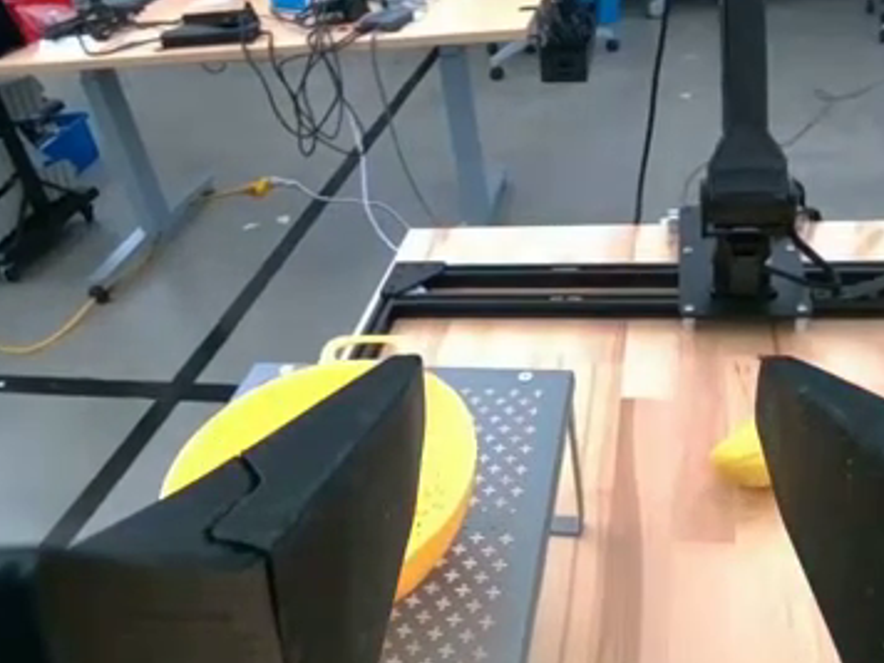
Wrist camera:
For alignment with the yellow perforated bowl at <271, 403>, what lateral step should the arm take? Probably 15 cm to the left.
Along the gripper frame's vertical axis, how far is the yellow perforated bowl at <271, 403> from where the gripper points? It's 17 cm down in the gripper's frame.
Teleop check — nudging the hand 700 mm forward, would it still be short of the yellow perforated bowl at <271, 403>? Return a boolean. False
